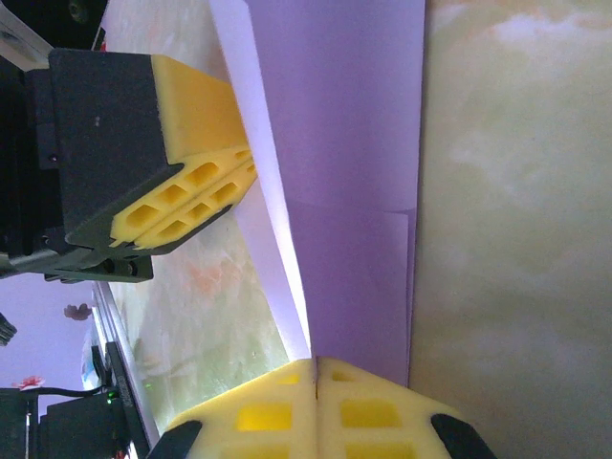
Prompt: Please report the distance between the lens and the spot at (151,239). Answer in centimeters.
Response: 13.2 centimeters

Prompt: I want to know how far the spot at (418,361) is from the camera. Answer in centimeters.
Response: 8.3 centimeters

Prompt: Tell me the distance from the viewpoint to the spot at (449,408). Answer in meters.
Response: 0.066 meters

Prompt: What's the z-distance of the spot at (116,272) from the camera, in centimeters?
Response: 14.6 centimeters

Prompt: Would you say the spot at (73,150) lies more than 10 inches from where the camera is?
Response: no

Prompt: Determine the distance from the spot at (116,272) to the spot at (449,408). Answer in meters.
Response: 0.130 meters

